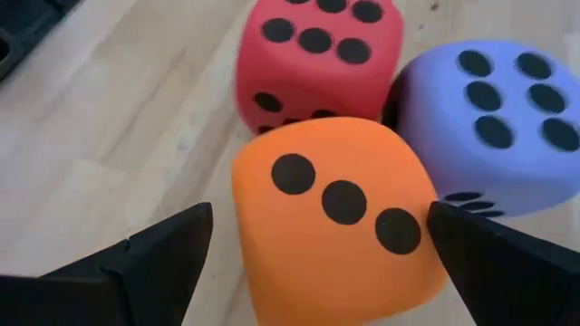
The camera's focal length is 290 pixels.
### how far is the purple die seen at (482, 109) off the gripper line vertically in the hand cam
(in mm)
Up: 35 millimeters.

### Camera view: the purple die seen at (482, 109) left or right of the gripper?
Right.

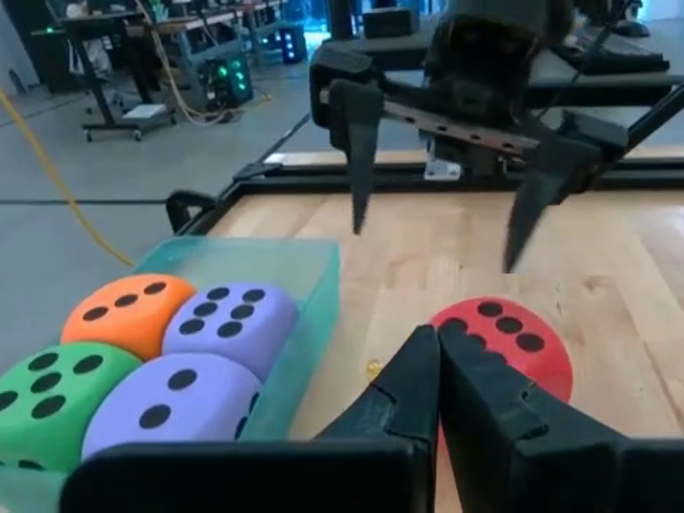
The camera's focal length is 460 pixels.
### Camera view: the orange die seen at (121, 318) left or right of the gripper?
Left.

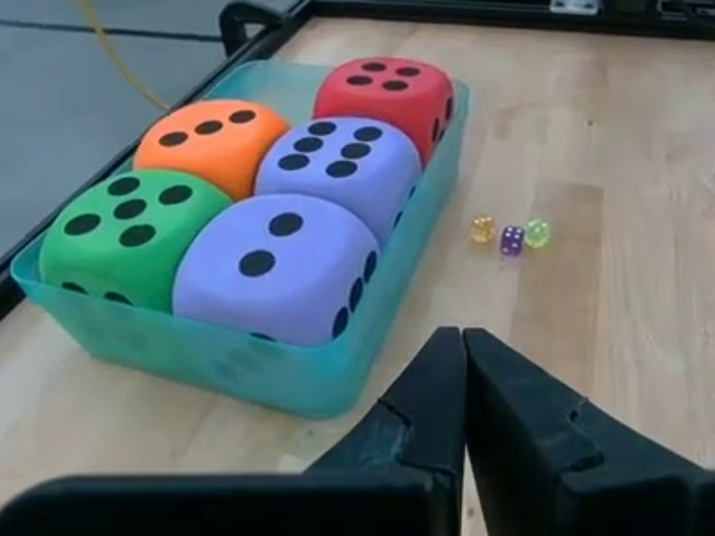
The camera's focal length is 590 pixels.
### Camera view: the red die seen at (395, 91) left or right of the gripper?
Left.

